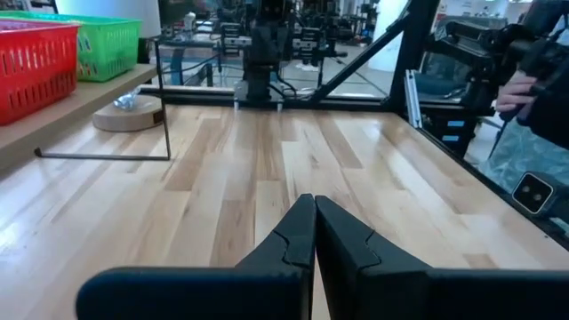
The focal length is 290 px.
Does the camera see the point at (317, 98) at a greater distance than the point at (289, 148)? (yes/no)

yes

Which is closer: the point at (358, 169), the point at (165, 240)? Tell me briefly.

The point at (165, 240) is nearer.

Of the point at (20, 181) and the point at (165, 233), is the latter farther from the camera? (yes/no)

no

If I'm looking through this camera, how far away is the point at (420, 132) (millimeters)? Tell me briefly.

611 millimetres.

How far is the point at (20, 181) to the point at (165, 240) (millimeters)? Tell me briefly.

Estimated: 234 millimetres.

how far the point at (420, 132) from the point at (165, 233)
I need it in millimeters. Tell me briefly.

Approximately 533 millimetres.

